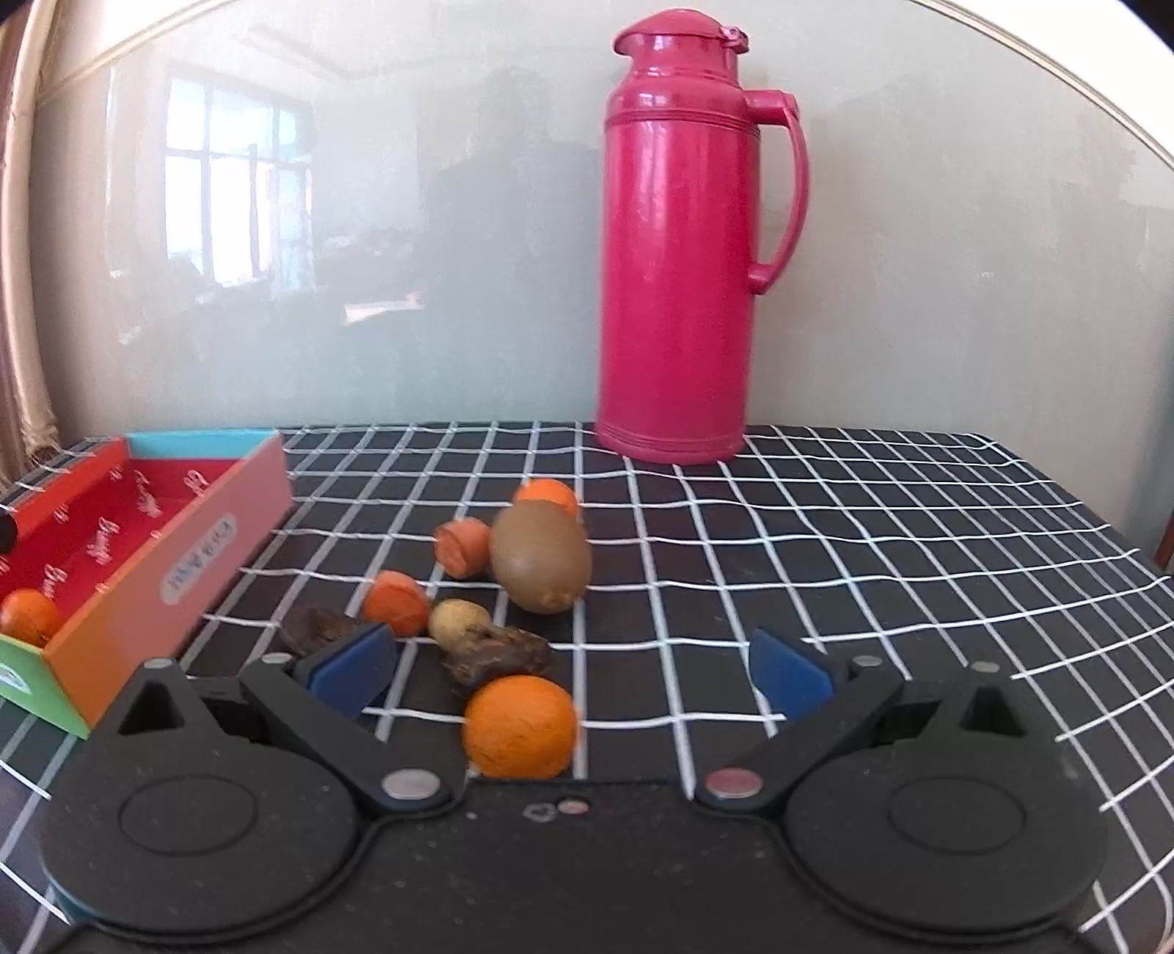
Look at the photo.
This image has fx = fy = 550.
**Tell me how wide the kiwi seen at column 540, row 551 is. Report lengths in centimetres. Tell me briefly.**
I'd estimate 4.7 cm.

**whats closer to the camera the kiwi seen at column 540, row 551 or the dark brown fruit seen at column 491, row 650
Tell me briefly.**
The dark brown fruit is closer.

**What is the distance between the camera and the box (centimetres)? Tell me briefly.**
It's 31.4 cm away.

